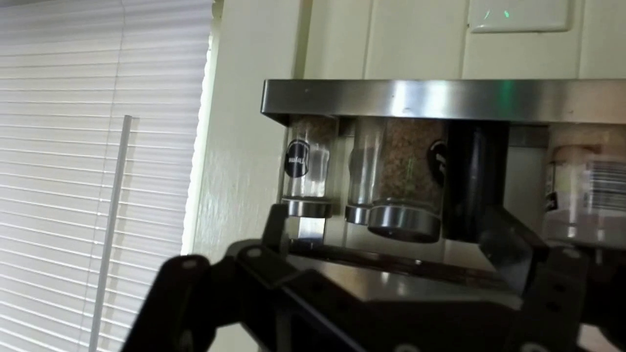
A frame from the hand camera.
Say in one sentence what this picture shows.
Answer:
A black gripper is in front of a metal rack of jars on a cream wall, beside a window with white blinds.
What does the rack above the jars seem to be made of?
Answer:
Shiny metal, perhaps stainless steel
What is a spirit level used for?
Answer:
It is used to check whether a surface is perfectly horizontal or vertical.
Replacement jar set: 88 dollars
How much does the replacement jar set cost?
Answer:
88 dollars
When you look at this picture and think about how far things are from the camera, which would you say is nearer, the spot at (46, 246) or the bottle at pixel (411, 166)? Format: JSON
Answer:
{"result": "bottle at pixel (411, 166)"}
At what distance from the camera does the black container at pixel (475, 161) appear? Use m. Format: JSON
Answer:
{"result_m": 0.240}
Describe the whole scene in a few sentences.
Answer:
White horizontal blinds cover the left side of the view, next to a pale cream panelled wall. A shiny silver rack on the right holds several containers, some of them clear with brownish contents. Dark gripper parts fill the bottom of the picture.
